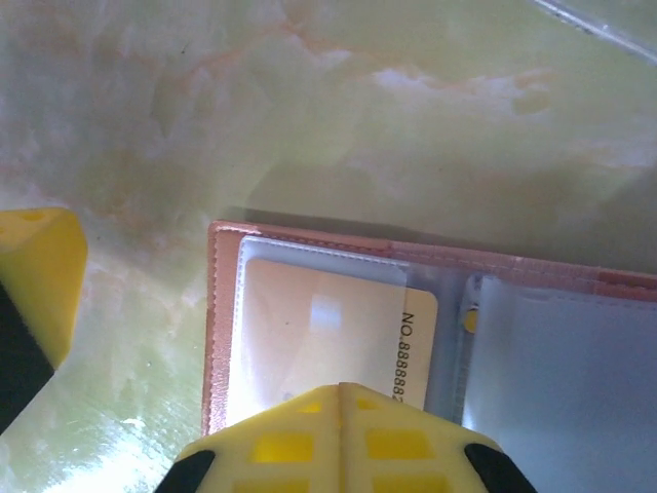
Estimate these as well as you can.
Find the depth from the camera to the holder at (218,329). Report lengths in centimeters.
13.0
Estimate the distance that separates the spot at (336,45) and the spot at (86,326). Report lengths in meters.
0.150
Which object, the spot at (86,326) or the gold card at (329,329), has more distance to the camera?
spot at (86,326)
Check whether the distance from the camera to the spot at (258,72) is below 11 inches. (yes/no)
yes
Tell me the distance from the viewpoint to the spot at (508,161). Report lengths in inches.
3.5
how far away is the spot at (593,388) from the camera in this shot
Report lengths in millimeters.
81
